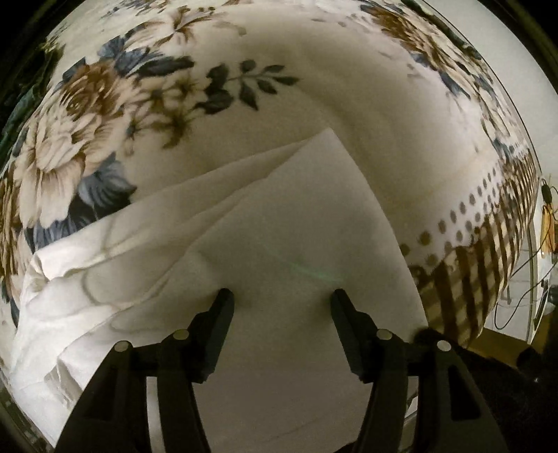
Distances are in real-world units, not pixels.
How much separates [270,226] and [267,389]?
0.104 m

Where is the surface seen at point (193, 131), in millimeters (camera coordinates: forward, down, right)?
(112, -63, -54)

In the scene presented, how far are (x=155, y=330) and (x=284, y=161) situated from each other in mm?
130

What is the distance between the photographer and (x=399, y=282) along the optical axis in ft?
0.380

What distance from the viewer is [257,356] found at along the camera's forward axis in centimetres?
11.2

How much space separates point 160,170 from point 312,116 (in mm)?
98

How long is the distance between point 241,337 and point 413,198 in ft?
0.452

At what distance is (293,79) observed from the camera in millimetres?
117

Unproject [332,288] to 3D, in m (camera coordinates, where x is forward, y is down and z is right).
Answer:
(0.115, 0.030, 0.029)

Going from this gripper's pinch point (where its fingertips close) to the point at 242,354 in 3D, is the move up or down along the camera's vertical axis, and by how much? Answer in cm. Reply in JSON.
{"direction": "down", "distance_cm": 3.7}

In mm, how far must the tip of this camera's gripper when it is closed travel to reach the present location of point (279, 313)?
20

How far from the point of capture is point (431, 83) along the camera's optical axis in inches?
5.21

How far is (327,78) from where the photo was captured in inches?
4.68

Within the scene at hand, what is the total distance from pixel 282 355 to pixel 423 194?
13.8cm

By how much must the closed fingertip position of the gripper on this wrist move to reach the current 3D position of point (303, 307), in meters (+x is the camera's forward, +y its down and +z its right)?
(-0.016, 0.006, 0.012)

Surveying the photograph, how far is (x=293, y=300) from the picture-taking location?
114 millimetres

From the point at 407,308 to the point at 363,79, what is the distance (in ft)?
0.552

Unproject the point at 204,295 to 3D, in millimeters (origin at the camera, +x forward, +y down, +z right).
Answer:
(111, 34, -43)

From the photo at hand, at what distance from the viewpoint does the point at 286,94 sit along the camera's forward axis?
0.116 meters

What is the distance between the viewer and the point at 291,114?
0.115m

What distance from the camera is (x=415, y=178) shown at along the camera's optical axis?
0.393 feet

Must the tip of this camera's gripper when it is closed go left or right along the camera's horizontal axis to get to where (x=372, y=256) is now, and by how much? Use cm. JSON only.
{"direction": "right", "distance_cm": 5.4}
